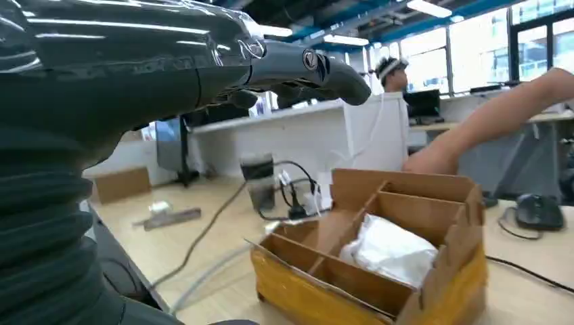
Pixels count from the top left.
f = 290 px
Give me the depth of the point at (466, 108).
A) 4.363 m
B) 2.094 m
B)
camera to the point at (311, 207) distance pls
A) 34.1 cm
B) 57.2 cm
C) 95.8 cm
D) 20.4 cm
B)
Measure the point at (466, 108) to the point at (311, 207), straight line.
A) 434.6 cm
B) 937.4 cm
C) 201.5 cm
C)
